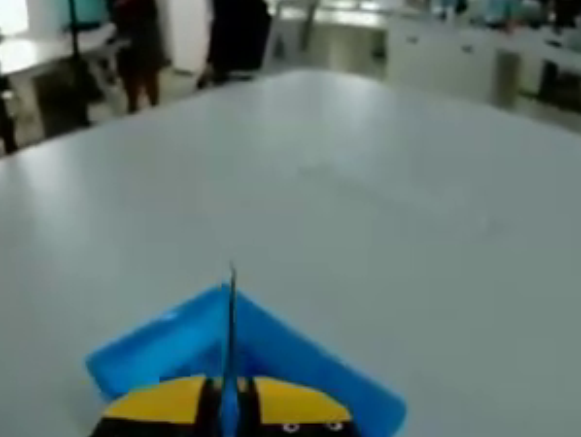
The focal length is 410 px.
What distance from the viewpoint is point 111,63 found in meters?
2.267

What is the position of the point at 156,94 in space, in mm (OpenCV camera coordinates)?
(-914, -854, 2640)

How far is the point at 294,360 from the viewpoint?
0.279 metres

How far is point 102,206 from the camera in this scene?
0.508 m

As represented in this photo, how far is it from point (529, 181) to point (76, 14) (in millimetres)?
1928

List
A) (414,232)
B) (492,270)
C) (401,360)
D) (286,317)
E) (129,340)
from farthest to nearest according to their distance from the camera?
(414,232), (492,270), (286,317), (401,360), (129,340)

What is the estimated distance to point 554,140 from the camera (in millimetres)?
756

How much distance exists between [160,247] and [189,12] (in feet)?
12.575

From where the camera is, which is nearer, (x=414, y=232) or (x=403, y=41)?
(x=414, y=232)

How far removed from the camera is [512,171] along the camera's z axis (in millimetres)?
619

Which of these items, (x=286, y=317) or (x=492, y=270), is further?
(x=492, y=270)

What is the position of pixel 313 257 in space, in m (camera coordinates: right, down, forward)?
(0.025, 0.041, 0.436)

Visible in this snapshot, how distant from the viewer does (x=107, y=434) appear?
0.231 feet

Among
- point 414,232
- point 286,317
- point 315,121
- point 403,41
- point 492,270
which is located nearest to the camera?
point 286,317

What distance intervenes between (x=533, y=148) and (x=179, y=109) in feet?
2.493

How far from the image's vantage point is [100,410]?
260mm

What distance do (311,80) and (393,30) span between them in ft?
5.866

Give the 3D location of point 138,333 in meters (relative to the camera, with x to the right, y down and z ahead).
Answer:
(-0.104, 0.083, 0.269)

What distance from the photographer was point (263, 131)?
75.0 centimetres

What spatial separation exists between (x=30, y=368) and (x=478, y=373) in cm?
37.0

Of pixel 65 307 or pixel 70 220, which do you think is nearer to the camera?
pixel 65 307

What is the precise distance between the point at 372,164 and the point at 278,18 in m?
1.268

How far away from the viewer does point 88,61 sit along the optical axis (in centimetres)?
195.1
